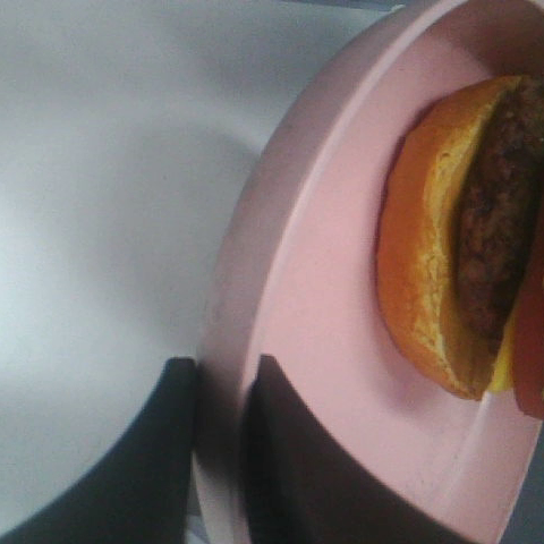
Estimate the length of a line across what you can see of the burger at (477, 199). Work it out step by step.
Physical span ≈ 9.0 cm
Endpoints: (477, 84), (477, 399)
Span in pixels = 399 - 84 = 315 px
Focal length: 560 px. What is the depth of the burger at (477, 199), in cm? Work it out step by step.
Distance = focal length × physical span / span in pixels = 560 × 9.0 / 315 = 16.0 cm
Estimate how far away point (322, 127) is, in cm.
10.5
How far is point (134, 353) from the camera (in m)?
0.266
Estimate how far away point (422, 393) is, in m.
0.195
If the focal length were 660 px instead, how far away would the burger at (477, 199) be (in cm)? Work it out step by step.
Distance = focal length × physical span / span in pixels = 660 × 9.0 / 315 = 18.9 cm
